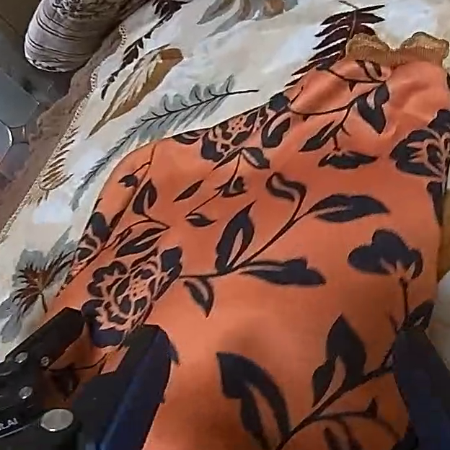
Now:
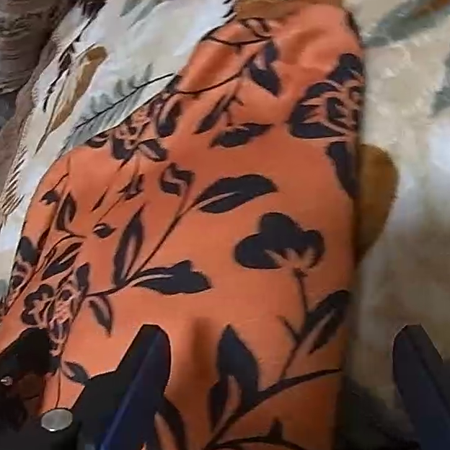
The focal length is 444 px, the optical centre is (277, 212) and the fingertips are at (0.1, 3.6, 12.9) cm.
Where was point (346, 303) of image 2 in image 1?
[430, 313]
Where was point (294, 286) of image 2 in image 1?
[400, 292]
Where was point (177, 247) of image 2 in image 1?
[291, 245]
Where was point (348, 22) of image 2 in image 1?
[447, 82]
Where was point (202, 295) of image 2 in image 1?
[315, 288]
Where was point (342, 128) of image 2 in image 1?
[439, 171]
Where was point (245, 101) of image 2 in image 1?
[350, 131]
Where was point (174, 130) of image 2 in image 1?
[279, 143]
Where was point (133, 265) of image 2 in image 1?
[241, 255]
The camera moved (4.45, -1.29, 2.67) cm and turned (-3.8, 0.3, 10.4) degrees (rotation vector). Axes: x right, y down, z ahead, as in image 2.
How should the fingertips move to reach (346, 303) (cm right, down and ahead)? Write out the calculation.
In image 1: (430, 313)
Lens distortion: too large to triangulate
Depth ≈ 14.9 cm
Right of the camera = (x − centre x) × depth / focal length = (346 − 277) × 14.9 / 444 = 2.3 cm
Down from the camera = (y − centre y) × depth / focal length = (303 − 212) × 14.9 / 444 = 3.1 cm
From the fingertips = (right, down, depth) − fingertips = (2.3, 3.1, 14.9) − (0.1, 3.6, 12.9) = (2.2, -0.5, 2.0) cm
Between the fingers? no
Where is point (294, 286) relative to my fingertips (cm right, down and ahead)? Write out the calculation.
In image 1: (400, 292)
Lens distortion: small
With the camera's turn undone = (400, 292) rotated by (3.8, -0.3, -10.4) degrees = (406, 239)
Parallax in x = 406 − 294 = 112 px
Pixels from centre = 406 − 277 = 129 px
Depth = (focal length × move right − pixels from centre × move ahead) / parallax = (444 × 4.45 − 129 × 2.67) / 112 = (1975.8 − 344.43) / 112 = 1631.37 / 112 = 14.6 cm
Right of the camera = (x − centre x) × depth / focal length = (294 − 277) × 14.6 / 444 = 0.6 cm
Down from the camera = (y − centre y) × depth / focal length = (286 − 212) × 14.6 / 444 = 2.4 cm
From the fingertips = (right, down, depth) − fingertips = (0.6, 2.4, 14.6) − (0.1, 3.6, 12.9) = (0.5, -1.2, 1.7) cm
Between the fingers? no
